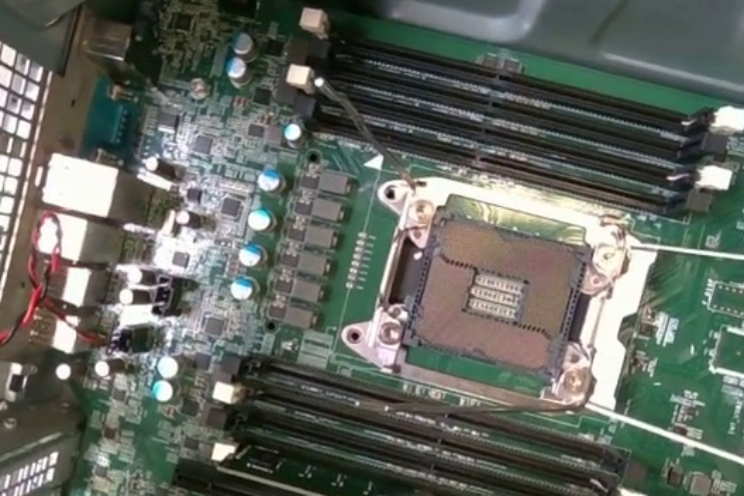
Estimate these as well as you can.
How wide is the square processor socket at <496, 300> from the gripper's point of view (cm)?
5.8 centimetres
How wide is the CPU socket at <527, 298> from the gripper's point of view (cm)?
8.6 centimetres
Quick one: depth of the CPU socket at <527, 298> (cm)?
20.7 centimetres
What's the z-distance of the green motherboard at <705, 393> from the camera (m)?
0.205 metres
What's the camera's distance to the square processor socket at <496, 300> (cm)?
20.9 centimetres
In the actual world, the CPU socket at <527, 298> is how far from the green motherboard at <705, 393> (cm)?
7.5 centimetres
